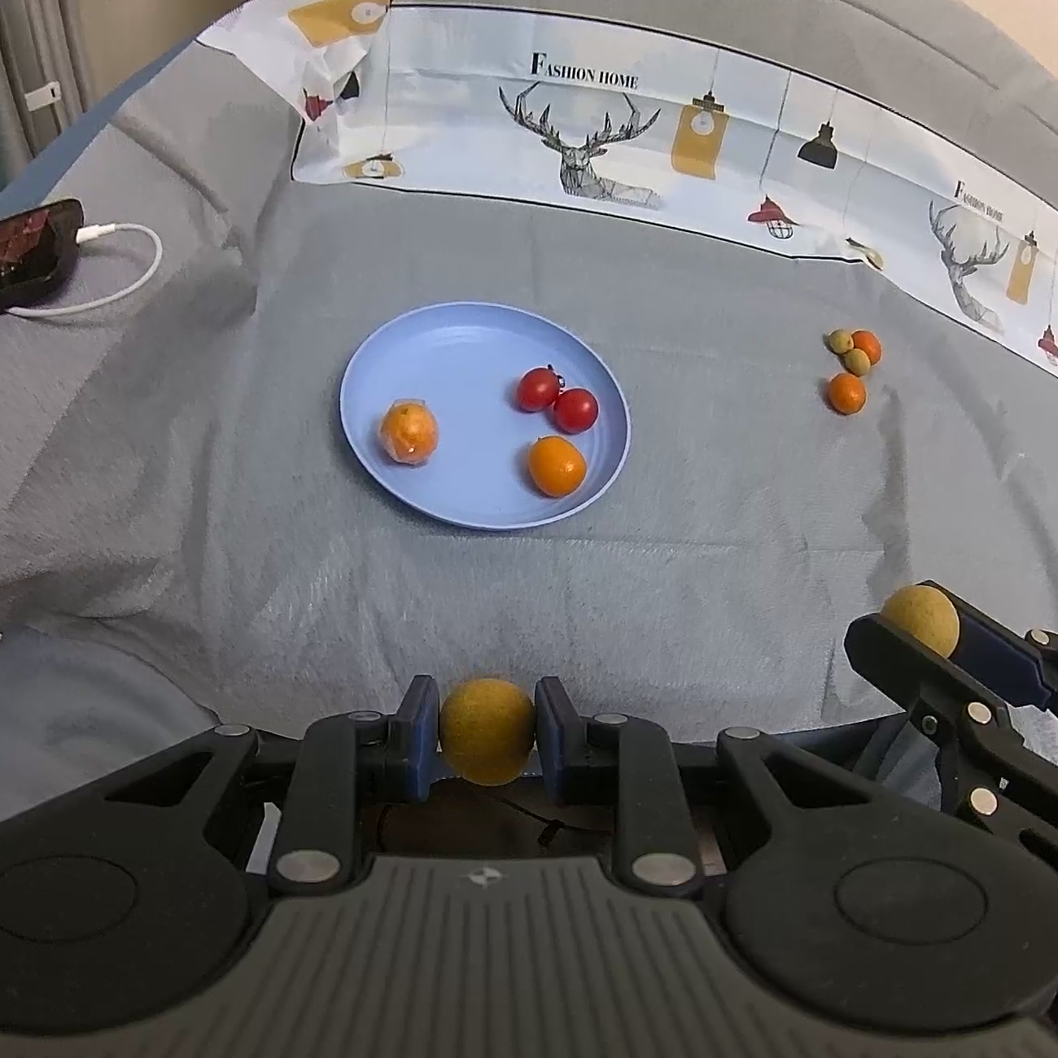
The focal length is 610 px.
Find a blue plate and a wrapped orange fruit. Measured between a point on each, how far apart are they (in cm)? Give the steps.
Blue plate: at (443, 343), depth: about 42.9 cm
Wrapped orange fruit: at (408, 432), depth: about 35.6 cm
Offset across the image: about 8.3 cm
Depth offset = 42.9 - 35.6 = 7.3 cm
Distance = sqrt(offset across the image^2 + depth offset^2) = sqrt(8.3^2 + 7.3^2) = 11.1 cm
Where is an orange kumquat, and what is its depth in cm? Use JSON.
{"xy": [557, 466], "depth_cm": 37.2}
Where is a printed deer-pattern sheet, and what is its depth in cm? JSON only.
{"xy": [671, 139], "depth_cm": 59.1}
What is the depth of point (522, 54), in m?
0.512
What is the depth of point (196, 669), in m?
0.299
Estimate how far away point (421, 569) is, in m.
0.356
